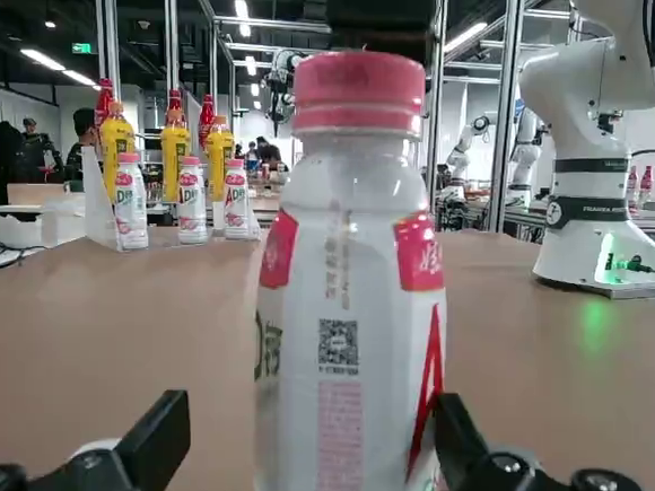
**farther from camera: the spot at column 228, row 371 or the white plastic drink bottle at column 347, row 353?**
The spot at column 228, row 371

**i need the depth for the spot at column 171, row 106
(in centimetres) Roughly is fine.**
~110 cm

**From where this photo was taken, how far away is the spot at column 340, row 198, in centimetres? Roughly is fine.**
~12 cm

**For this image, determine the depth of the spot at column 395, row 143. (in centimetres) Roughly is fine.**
~12 cm

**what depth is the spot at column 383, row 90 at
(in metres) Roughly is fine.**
~0.12 m

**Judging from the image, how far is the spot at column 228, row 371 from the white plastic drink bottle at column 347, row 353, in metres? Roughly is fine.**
~0.29 m

